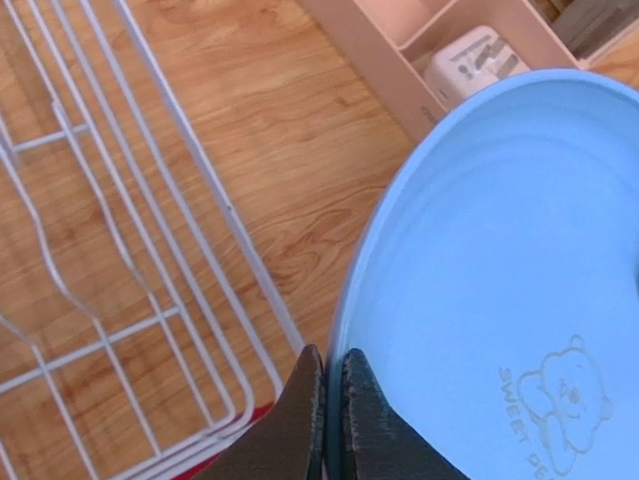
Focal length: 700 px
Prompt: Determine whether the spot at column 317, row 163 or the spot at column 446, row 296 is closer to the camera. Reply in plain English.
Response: Looks like the spot at column 446, row 296.

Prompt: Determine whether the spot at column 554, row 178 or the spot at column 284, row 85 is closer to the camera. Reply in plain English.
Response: Looks like the spot at column 554, row 178.

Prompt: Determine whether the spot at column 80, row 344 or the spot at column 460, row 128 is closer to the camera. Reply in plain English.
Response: Looks like the spot at column 460, row 128.

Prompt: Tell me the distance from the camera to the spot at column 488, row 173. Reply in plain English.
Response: Roughly 19.3 cm.

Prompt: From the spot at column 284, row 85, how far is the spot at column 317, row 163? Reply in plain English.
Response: roughly 5.7 cm

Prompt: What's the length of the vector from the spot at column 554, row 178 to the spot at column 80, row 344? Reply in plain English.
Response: Around 25.8 cm, point to point.

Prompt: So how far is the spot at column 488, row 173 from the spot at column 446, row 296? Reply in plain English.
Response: 3.7 cm or so.

